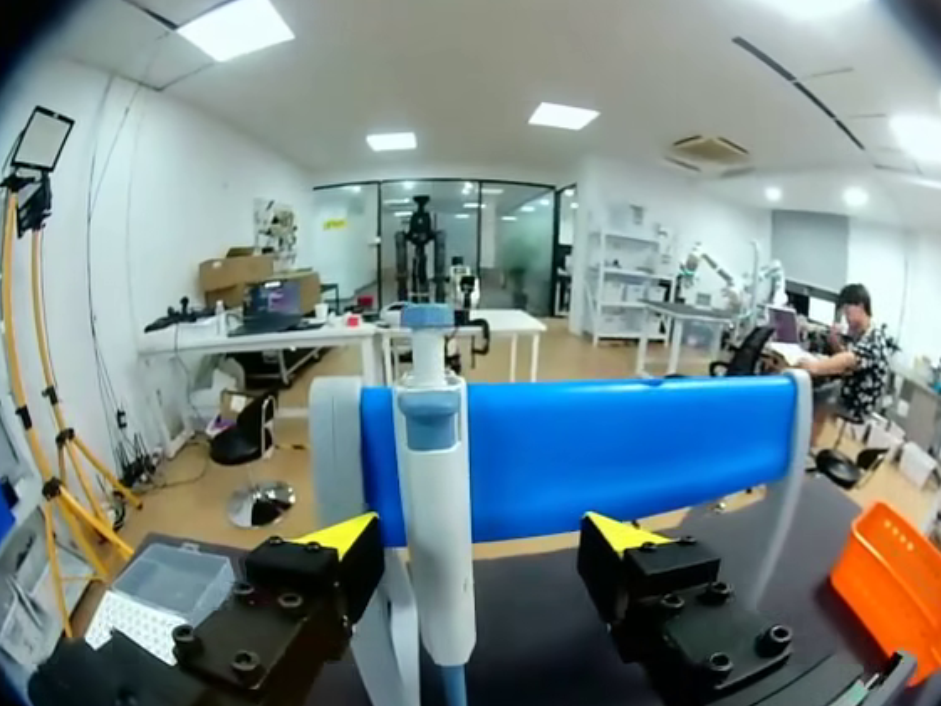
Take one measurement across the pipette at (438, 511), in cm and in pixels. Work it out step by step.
Real size ≈ 2.3 cm
Edges: (403, 513), (471, 510)
Size in pixels = √((471 - 403)² + (513 - 510)²) = 68 px
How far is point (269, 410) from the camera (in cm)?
125.2
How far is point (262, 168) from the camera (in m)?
2.961
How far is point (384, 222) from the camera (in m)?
5.046
